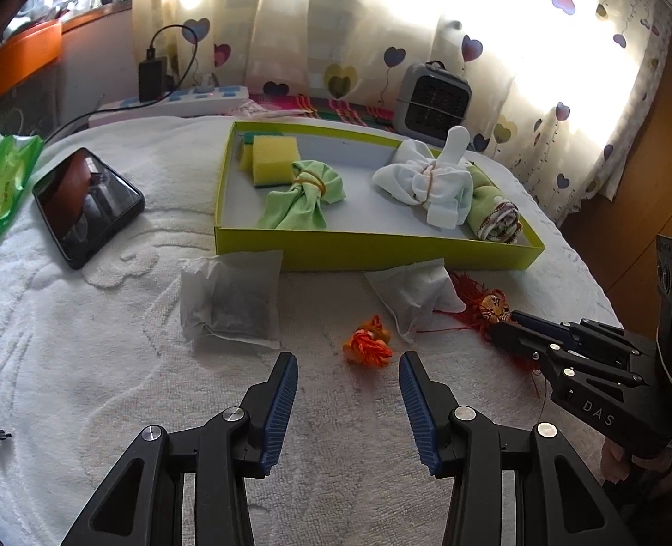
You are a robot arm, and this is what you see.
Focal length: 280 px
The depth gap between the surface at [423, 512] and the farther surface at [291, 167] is 11 cm.
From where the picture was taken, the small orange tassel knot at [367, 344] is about 13 cm away.
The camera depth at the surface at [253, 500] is 9 cm.
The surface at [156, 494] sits 4 cm from the camera.
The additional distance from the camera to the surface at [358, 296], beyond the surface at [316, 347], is 3 cm.
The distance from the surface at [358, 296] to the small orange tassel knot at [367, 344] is 5 cm.
